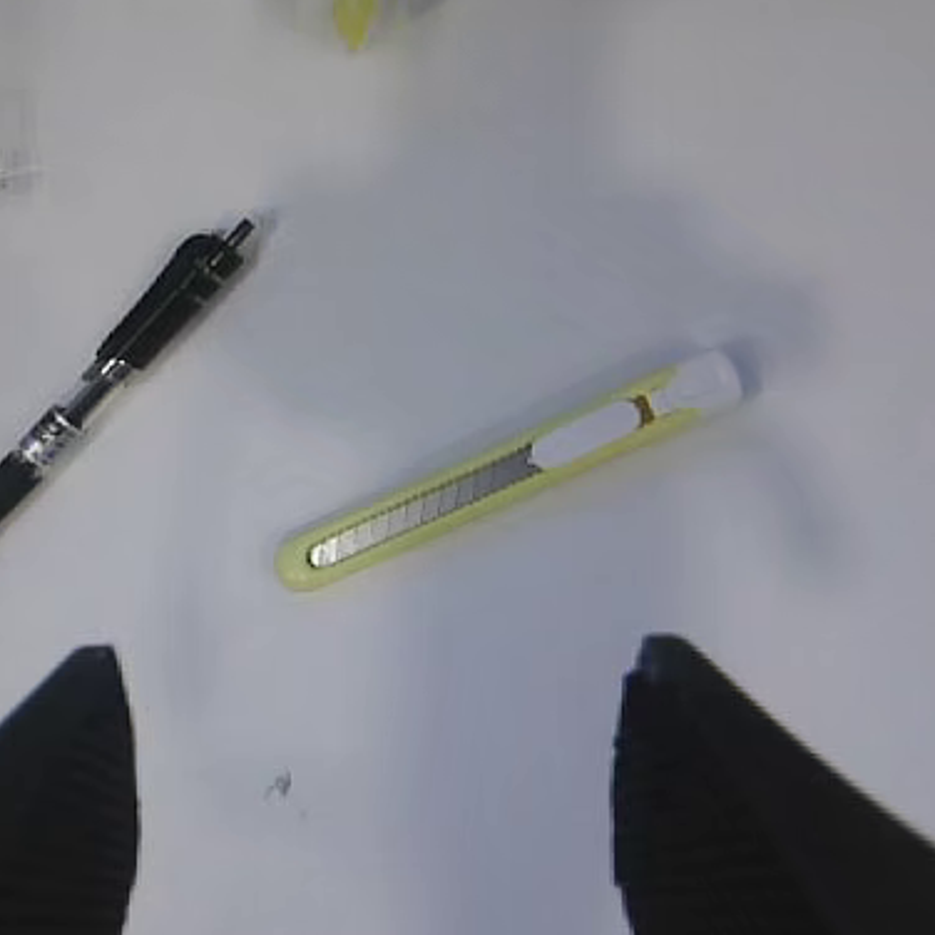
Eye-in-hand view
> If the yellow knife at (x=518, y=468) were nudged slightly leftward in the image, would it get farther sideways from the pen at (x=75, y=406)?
No
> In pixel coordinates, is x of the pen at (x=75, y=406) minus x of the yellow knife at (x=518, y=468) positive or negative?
Negative
